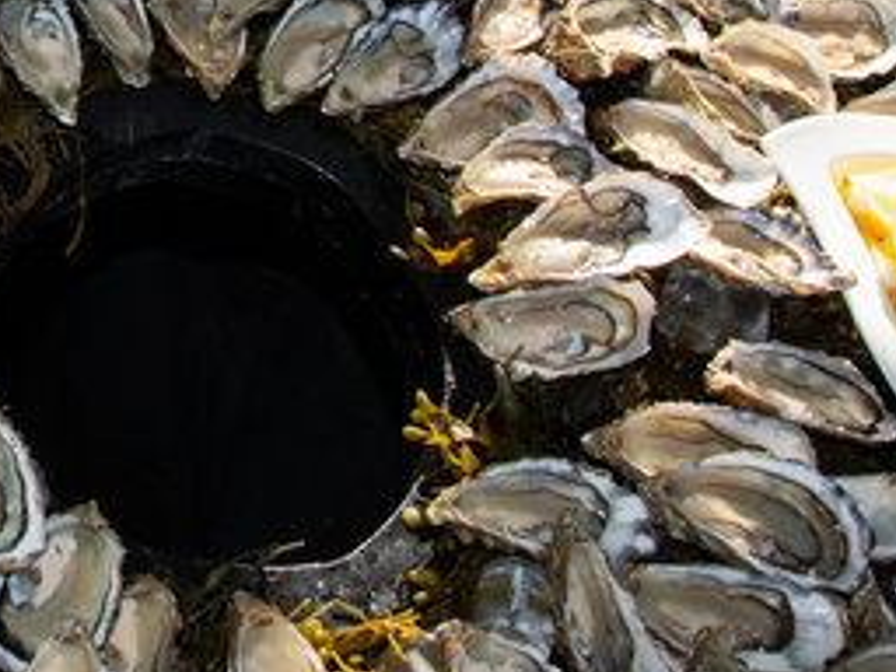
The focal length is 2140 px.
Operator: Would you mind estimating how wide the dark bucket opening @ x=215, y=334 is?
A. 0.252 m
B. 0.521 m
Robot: A.
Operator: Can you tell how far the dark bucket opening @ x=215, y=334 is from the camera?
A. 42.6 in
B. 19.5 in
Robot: A.
